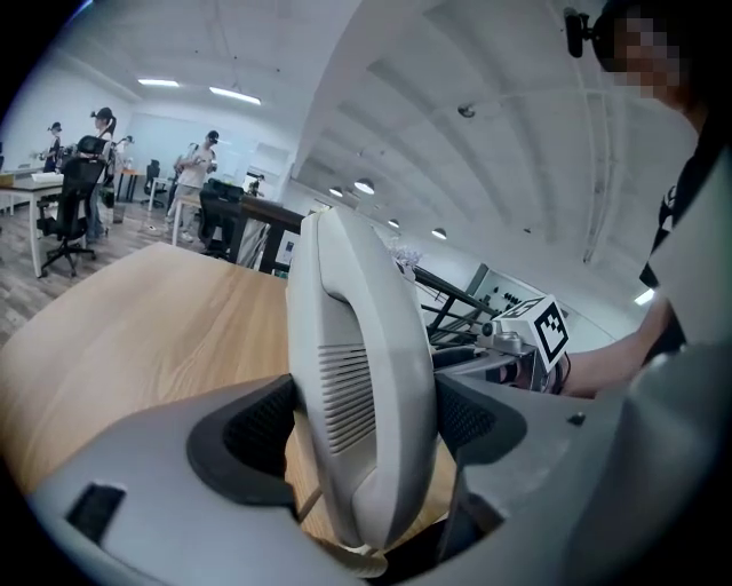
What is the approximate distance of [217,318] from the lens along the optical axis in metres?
0.326

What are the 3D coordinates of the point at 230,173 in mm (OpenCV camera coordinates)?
(-3364, -3016, 3161)

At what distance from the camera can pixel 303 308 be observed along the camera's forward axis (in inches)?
3.98

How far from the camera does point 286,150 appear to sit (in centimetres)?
361.5

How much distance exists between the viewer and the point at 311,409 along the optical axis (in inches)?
3.39

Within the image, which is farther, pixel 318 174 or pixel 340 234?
pixel 318 174

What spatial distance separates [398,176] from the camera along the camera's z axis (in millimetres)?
4519

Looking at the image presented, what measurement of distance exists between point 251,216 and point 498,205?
5559 mm

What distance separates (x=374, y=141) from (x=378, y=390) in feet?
16.457

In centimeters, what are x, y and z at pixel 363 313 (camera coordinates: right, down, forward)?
(-0.1, 1.0, 9.0)

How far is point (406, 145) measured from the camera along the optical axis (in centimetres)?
323.2

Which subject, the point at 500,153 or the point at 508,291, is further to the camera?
the point at 508,291

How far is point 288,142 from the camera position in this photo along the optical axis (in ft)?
11.408

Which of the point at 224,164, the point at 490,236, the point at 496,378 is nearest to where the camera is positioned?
the point at 496,378

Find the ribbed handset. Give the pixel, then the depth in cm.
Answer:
[357, 388], 9.5 cm

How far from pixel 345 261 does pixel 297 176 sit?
6.787 metres

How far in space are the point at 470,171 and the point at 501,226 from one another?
2.360 meters

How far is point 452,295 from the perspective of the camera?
1381mm
